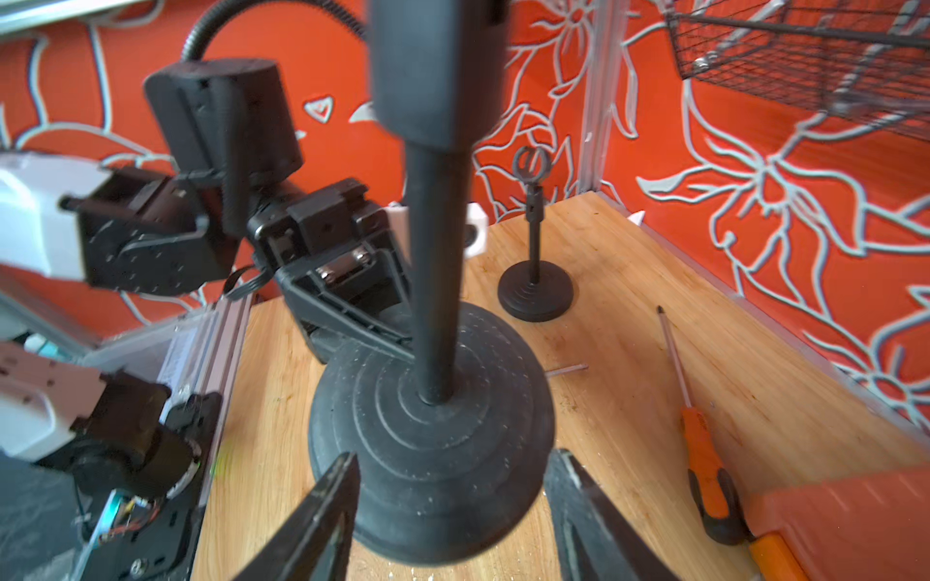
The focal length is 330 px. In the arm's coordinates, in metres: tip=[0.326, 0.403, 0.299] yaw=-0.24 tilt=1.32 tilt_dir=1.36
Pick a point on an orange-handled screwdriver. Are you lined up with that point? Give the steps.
Orange-handled screwdriver: pixel (701, 453)
Where the gripper would land if lowered vertically: (469, 511)
Gap right in the image ≈ 0.203 m
Gap up in the image ≈ 0.097 m
Image right, in the arm's axes = (cos(yaw), sin(yaw)) = (cos(-0.24), sin(-0.24)) = (0.971, -0.238)
Image up, in the arm's axes = (-sin(yaw), cos(yaw)) = (0.238, 0.971)
Move = gap right × image right + gap up × image up = 0.203 × (0.971, -0.238) + 0.097 × (0.238, 0.971) = (0.220, 0.046) m
Target = tip + move = (0.326, 0.403) + (0.220, 0.046) = (0.546, 0.449) m
Distance to move = √(0.220² + 0.046²) = 0.225 m
Lined up (within 0.02 m)? 0.225 ≥ 0.02, so no
